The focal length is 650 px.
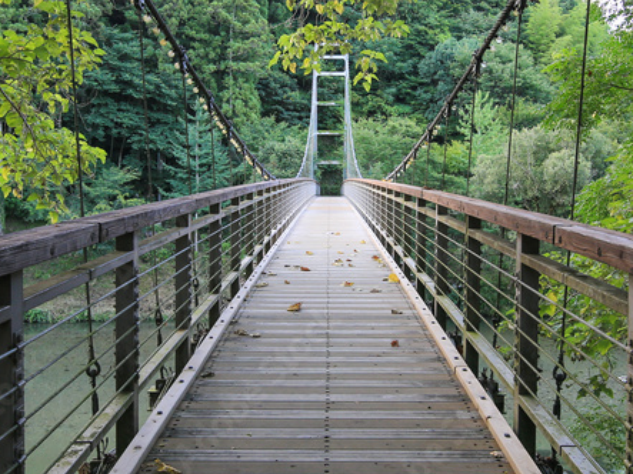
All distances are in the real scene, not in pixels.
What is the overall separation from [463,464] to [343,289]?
278 centimetres

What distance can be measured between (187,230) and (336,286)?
236 centimetres

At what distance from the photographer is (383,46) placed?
29294 mm

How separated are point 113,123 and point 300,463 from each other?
2332 centimetres

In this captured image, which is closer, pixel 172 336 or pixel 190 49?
pixel 172 336

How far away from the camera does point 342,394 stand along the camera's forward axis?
107 inches

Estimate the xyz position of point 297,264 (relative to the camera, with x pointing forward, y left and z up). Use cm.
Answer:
(598, 17, -24)

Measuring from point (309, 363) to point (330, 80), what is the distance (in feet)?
110

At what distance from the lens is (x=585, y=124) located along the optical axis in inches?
231

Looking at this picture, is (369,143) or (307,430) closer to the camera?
(307,430)

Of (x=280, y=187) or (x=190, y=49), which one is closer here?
(x=280, y=187)

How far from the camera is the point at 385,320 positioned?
3908 mm

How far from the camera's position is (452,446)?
87.6 inches

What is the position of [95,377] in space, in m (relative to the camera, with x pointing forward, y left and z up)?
(1.88, 0.63, -0.39)

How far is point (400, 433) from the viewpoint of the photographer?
2336mm

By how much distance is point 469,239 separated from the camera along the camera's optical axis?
272 centimetres

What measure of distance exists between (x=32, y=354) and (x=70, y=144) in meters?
13.2

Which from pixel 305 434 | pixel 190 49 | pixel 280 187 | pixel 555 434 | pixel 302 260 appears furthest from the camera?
pixel 190 49

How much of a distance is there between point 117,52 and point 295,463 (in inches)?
915

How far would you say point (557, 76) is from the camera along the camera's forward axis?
5.68 metres

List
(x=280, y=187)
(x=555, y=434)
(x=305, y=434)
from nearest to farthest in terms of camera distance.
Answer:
(x=555, y=434), (x=305, y=434), (x=280, y=187)

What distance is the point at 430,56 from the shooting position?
1105 inches

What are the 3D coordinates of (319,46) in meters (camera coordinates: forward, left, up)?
(4.16, -0.02, 1.24)
